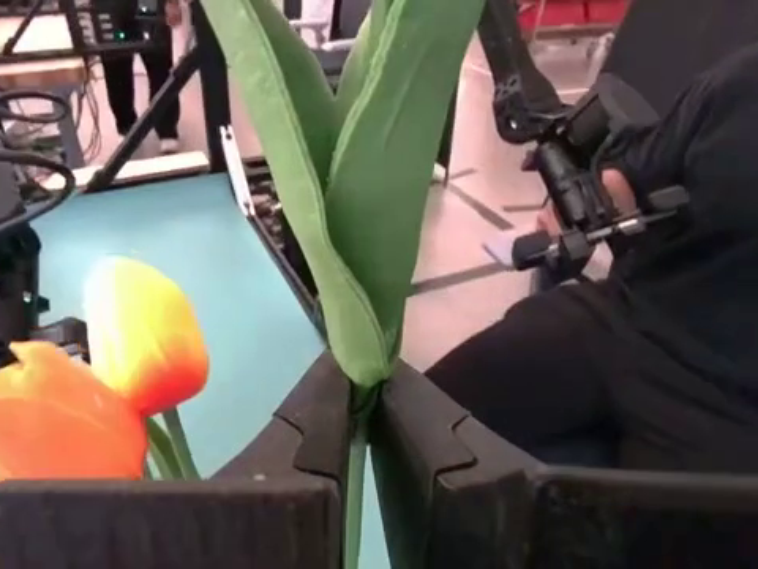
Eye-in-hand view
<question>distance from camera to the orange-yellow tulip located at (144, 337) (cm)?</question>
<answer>The depth is 14 centimeters.</answer>
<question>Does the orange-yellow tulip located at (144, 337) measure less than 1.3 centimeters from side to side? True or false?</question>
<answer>false</answer>
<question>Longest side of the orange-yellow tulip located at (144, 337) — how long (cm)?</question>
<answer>Probably 4 centimeters.</answer>
